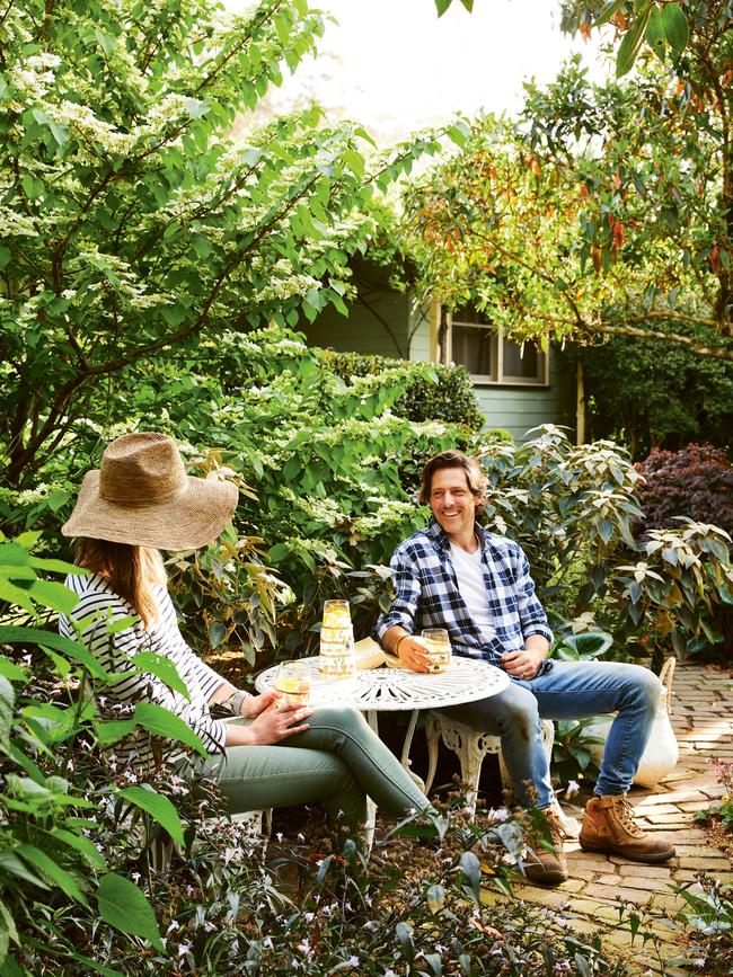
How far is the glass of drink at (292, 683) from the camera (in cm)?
299.2
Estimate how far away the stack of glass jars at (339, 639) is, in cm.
347.7
